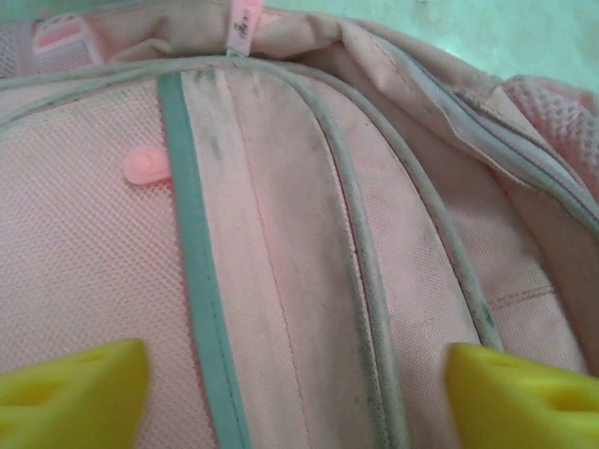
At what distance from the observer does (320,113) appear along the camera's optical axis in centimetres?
11.5

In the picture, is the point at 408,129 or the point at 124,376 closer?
the point at 124,376

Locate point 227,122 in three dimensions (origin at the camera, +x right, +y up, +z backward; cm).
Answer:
(-2.2, 3.6, -12.5)

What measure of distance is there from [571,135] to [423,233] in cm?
5.7

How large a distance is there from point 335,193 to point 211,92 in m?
0.058

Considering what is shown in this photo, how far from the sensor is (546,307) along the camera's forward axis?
0.387ft

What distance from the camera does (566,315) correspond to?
11.6cm

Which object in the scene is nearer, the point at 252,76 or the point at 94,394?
the point at 94,394

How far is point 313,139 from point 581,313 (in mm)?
99

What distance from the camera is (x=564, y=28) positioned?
18.4 centimetres

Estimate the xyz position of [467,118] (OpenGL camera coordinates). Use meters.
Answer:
(0.059, 0.037, -0.123)

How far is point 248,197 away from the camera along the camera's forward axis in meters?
0.120

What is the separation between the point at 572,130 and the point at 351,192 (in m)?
0.079

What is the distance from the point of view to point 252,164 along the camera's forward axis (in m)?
0.122

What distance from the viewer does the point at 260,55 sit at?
15.7 centimetres

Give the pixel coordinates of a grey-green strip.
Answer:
[197, 271]

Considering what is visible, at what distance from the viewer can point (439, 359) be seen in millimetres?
109

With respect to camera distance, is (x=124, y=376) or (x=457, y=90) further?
(x=457, y=90)
